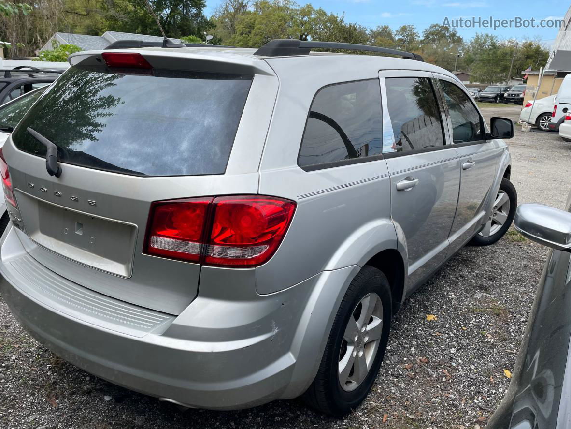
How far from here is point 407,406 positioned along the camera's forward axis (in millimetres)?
2566

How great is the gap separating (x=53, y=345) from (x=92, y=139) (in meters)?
0.92

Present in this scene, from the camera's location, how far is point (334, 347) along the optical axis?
6.96ft

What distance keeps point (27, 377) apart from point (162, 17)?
60557 mm

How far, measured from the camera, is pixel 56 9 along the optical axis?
3299 cm

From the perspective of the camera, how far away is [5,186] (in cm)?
249

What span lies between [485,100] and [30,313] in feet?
148

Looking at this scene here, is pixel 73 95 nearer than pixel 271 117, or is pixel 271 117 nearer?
pixel 271 117

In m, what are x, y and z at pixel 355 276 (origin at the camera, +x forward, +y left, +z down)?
(2.22, -0.34, 0.30)

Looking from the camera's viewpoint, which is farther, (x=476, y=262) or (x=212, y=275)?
(x=476, y=262)

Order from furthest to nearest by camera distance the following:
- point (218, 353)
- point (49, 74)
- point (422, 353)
point (49, 74) > point (422, 353) > point (218, 353)

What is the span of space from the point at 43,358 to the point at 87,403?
1.93 feet

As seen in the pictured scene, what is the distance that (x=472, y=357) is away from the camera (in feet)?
9.99

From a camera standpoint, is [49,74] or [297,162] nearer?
[297,162]

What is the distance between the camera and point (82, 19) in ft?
200

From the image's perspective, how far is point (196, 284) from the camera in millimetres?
1742

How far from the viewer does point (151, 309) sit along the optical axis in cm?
184

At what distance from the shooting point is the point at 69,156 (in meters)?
2.00

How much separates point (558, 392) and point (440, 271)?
329 centimetres

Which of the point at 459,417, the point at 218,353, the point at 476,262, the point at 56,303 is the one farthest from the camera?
the point at 476,262

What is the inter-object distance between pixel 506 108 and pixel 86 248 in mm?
37085

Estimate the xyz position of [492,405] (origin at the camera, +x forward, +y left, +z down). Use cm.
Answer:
(261, -116, 107)

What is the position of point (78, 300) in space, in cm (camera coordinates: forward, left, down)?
(199, 88, 36)
